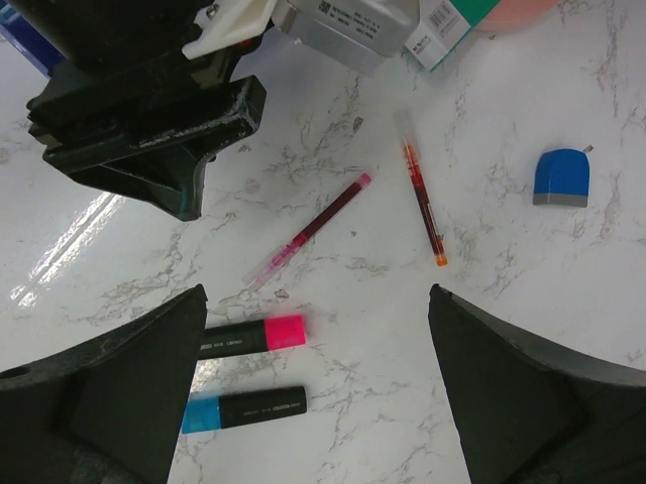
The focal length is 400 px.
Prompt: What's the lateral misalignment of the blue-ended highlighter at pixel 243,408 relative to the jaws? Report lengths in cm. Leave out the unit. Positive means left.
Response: 6.3

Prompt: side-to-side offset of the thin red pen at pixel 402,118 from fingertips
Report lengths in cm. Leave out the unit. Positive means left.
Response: -7.6

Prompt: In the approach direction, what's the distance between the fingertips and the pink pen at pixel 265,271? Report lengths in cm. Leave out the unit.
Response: 12.0

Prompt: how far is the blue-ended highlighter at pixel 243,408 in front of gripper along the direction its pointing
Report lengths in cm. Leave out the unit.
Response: 2.7

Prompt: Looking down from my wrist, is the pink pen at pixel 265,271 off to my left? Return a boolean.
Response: True

